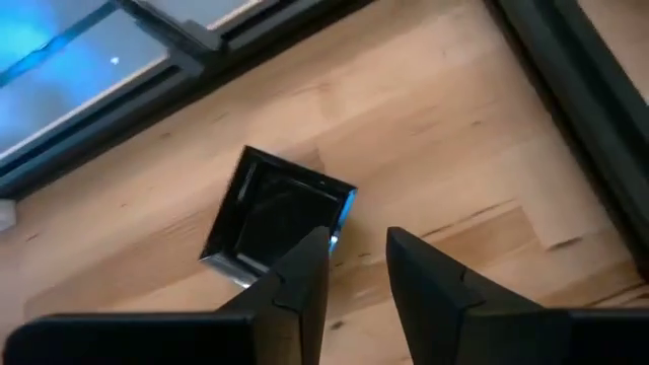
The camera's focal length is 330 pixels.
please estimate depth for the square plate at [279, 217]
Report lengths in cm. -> 16.7 cm
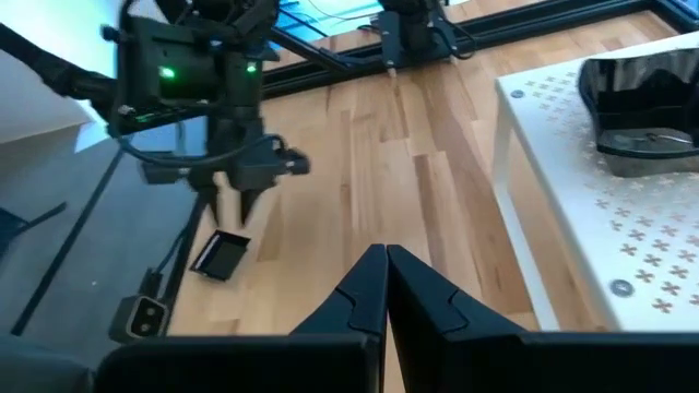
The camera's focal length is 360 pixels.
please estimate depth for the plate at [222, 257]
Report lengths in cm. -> 45.9 cm
